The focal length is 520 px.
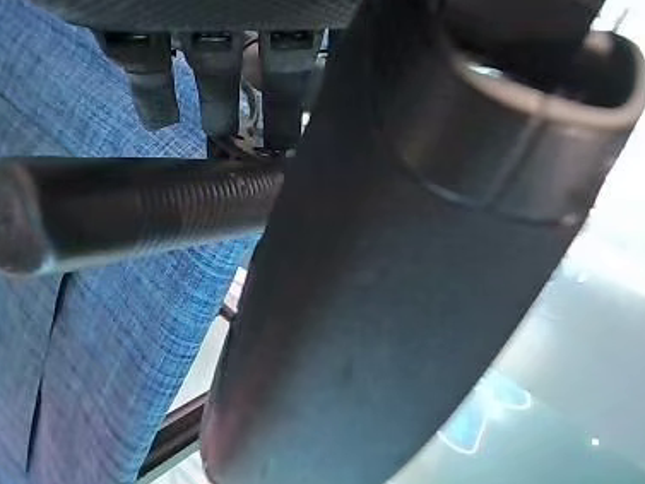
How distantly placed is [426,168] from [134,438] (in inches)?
11.64

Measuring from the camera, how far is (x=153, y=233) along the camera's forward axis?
0.380ft

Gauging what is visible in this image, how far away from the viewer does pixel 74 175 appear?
10.4 cm

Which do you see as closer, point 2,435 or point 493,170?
point 493,170

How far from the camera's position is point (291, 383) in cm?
6.2

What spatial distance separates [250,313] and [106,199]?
0.196 ft

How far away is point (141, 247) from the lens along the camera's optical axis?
11.6cm

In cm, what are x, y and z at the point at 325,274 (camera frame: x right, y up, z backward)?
(0.0, -0.3, -5.4)

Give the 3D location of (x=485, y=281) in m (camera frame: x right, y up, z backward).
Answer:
(0.015, -0.004, -0.052)

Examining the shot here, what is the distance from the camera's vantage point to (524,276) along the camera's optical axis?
0.052 metres

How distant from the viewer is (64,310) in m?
0.317

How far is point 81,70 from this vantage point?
0.970 feet

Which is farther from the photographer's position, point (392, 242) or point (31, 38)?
point (31, 38)

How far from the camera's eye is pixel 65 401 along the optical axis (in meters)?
0.326

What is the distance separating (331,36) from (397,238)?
0.065 meters

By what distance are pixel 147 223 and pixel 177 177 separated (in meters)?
0.013

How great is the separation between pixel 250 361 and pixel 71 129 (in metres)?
0.294

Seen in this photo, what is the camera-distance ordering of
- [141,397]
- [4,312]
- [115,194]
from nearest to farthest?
[115,194]
[141,397]
[4,312]

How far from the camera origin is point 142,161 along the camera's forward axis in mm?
117

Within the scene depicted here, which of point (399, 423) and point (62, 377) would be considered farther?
point (62, 377)

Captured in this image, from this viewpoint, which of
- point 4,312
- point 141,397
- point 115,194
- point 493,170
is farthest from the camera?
point 4,312

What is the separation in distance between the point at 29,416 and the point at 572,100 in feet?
1.322

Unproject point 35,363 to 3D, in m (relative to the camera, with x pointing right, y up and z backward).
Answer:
(-0.196, -0.083, -0.343)
